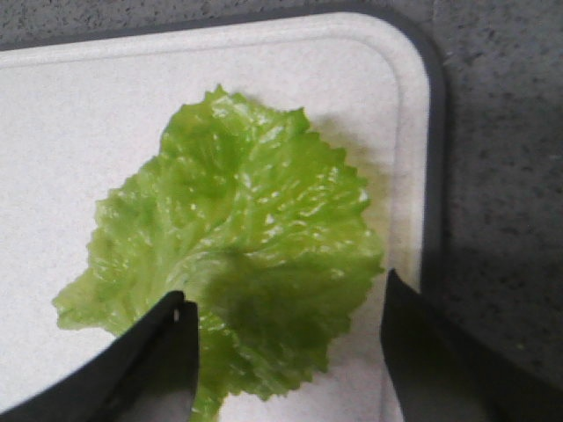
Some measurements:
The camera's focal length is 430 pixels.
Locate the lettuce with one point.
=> (245, 229)
